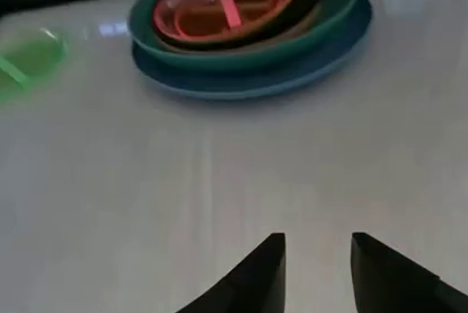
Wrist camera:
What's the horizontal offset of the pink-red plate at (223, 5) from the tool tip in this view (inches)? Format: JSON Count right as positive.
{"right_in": -3.0}
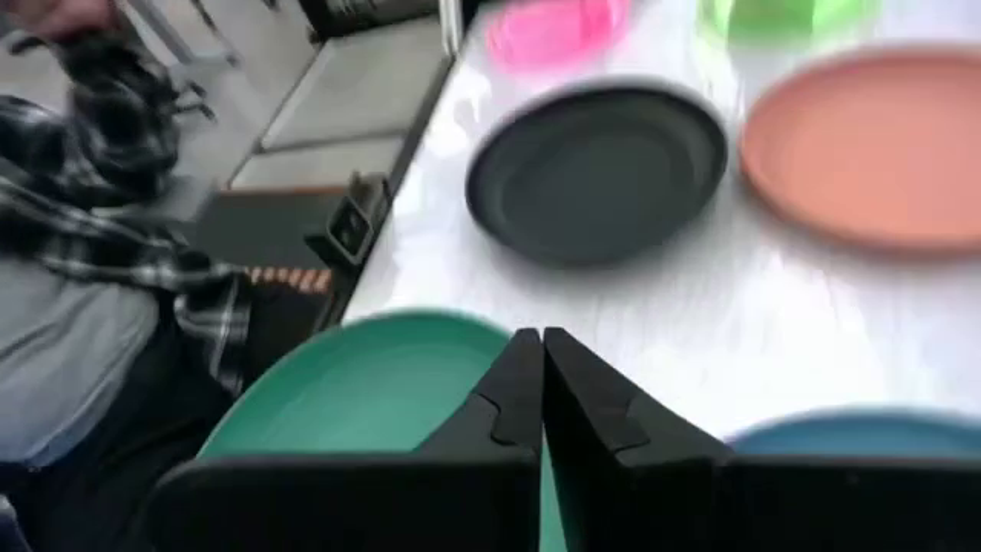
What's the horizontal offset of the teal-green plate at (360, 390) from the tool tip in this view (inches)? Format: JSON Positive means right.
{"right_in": -4.1}
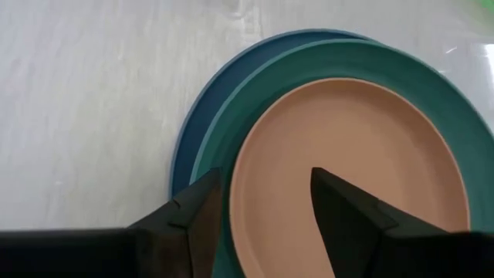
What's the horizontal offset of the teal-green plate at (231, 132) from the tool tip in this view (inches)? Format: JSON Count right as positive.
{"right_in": -0.9}
